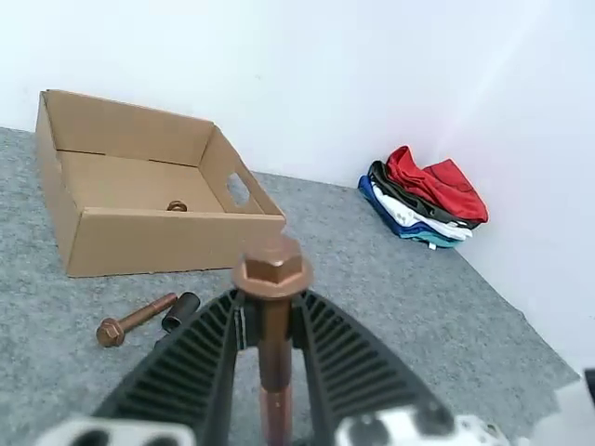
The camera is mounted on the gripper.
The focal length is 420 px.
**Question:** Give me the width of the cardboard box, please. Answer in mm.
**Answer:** 201 mm.

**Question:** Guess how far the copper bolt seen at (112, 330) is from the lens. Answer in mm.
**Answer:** 285 mm.

